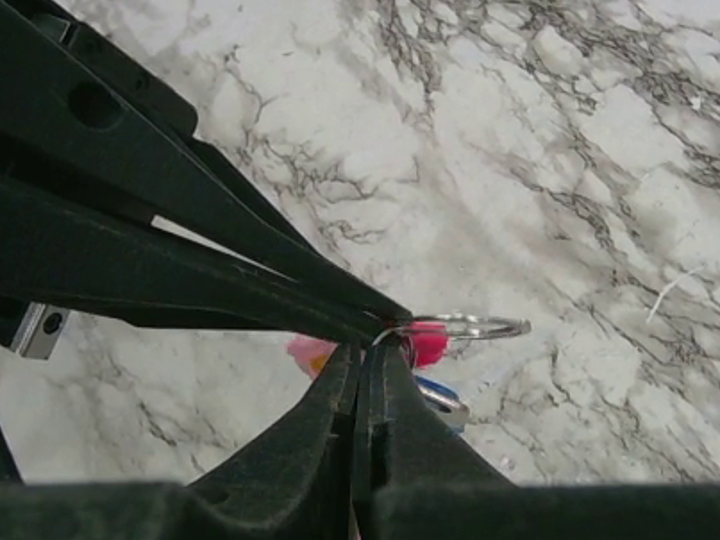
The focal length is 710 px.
Query: Next: depth of the spot at pixel [679, 131] minus depth of the spot at pixel [356, 437]. I need it in cm. Just the number.
Result: 27.5
Query: Next: depth of the spot at pixel [658, 281] minus depth of the spot at pixel [11, 185]. I need it in cm. Just the number.
Result: 21.2
Query: Next: depth of the spot at pixel [633, 42] minus depth of the spot at pixel [268, 408]. I need it in cm. Just the number.
Result: 5.7
Query: Could you estimate how far the spot at pixel [408, 177] is from the camera, in cm? Just the number.
Result: 38.6
Query: What is the true 3D distance from the spot at pixel [658, 281] to the spot at pixel [633, 42], in cm? Just the number.
Result: 15.3
Query: How far is it from the spot at pixel [356, 437] over to the spot at pixel [268, 408], in cm? Just the number.
Result: 25.6
Query: What's the straight distance from the spot at pixel [11, 185] over to the spot at pixel [408, 177], in cm? Just the number.
Result: 27.9
